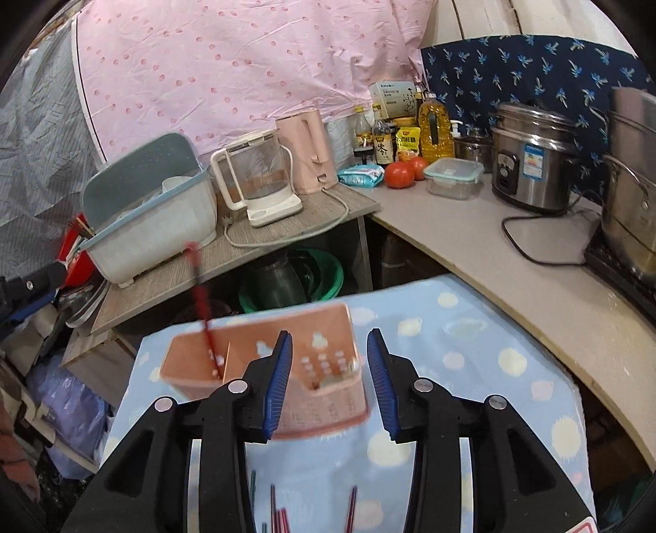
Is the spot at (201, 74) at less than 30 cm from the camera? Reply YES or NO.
NO
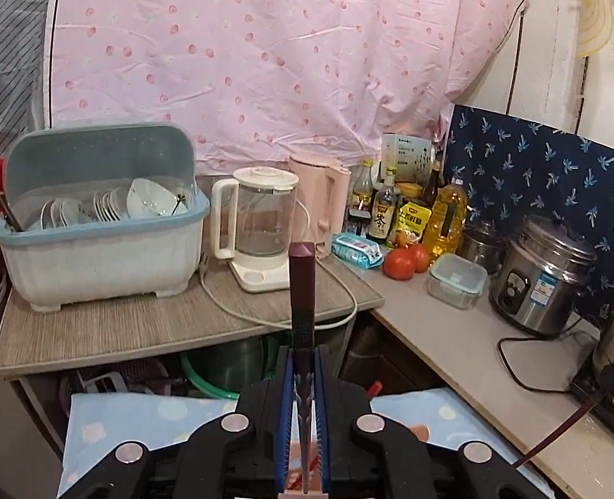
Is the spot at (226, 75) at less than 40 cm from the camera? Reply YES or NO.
NO
